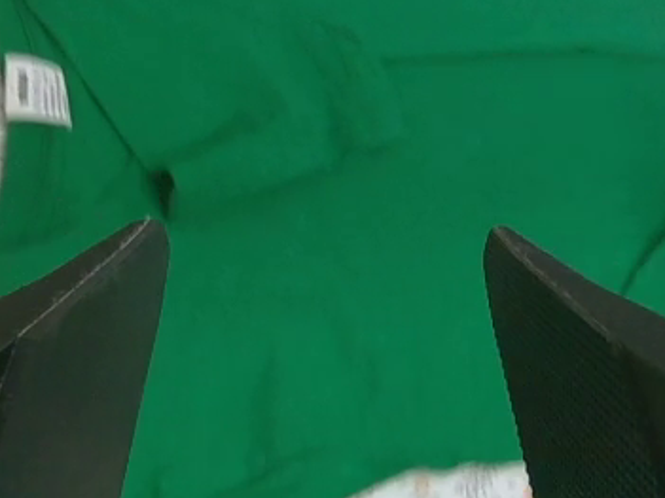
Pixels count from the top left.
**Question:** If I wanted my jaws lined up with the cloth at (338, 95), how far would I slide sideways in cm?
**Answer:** 0.7 centimetres right

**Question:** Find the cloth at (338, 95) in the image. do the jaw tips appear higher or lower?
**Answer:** lower

